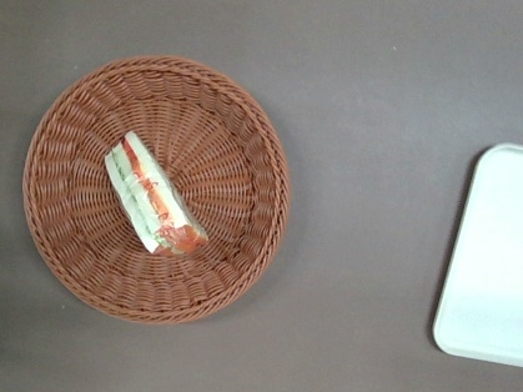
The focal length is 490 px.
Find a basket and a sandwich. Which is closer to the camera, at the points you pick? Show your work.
Basket: at (70, 252), depth ≈ 56.5 cm
Sandwich: at (151, 192), depth ≈ 48.5 cm
Comparison: 48.5 < 56.5
Answer: sandwich
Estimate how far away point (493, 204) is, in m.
0.586
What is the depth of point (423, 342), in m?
0.620
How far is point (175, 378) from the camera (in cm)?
62.9
